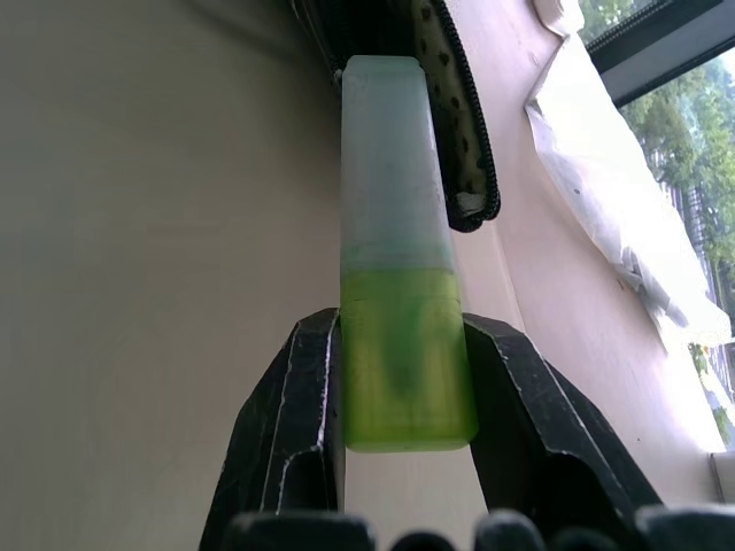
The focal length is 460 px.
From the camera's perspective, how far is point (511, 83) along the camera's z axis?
40.8 cm

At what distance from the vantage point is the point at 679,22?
79.7 cm

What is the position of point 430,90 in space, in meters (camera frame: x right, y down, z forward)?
(0.021, -0.058, 0.142)

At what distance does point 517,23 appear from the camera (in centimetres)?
49.9

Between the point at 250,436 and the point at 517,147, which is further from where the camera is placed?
the point at 517,147

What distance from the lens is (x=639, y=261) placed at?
40.5cm

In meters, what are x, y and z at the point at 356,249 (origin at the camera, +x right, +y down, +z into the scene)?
(-0.001, -0.006, 0.098)

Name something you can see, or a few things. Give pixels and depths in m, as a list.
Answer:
- highlighter (396, 240): 0.097 m

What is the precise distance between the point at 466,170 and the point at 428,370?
0.268ft

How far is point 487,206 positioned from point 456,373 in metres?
0.075

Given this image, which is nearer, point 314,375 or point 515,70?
point 314,375

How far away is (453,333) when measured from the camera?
0.087 metres

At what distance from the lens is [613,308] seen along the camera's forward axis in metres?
0.420

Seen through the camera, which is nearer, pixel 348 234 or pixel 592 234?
pixel 348 234

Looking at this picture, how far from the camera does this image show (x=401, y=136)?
0.111m

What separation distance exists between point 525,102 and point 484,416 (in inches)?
15.78

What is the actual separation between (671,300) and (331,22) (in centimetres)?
42.0

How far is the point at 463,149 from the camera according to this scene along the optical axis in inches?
5.61
